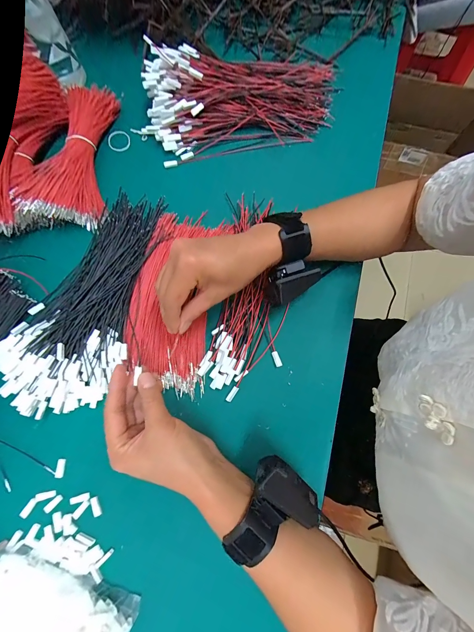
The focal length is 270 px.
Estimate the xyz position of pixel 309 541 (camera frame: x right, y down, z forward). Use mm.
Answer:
(71, 221, 235)

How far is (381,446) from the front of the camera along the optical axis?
285mm

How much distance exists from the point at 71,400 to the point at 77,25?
1.832 feet

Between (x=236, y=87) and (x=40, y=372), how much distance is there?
0.454 meters

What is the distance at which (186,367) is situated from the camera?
1.060 feet

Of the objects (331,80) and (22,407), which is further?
(331,80)

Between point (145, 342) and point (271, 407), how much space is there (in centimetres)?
17.4

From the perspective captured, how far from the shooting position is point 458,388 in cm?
18.7

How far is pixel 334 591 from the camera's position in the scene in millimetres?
210

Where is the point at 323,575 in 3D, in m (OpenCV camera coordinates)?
(0.079, 0.238, 0.217)

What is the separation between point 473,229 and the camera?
237 mm

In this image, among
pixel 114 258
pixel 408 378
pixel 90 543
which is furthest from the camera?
pixel 114 258

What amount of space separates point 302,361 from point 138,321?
0.214 m

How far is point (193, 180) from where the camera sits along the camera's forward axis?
0.459 m

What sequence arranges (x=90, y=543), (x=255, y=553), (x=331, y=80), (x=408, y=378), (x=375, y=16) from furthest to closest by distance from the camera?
(x=375, y=16)
(x=331, y=80)
(x=90, y=543)
(x=408, y=378)
(x=255, y=553)

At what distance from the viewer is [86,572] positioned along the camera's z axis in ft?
0.857

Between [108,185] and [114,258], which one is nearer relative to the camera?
[114,258]

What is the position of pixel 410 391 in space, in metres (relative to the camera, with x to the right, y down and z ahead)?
(0.164, 0.073, 0.235)

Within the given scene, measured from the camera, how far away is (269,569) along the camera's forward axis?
214mm

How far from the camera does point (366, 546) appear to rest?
548mm

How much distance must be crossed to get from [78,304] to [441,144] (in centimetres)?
162.9

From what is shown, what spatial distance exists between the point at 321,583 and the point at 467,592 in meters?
0.113

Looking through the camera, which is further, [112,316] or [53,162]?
[53,162]
